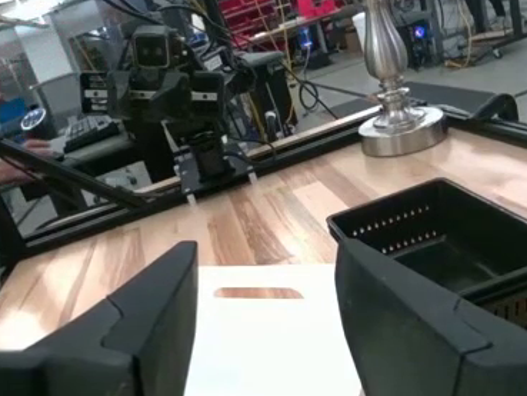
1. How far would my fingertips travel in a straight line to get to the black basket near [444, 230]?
Approx. 35.5 cm.
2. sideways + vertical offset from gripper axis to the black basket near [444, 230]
Right by 18.8 cm, then down by 13.0 cm.
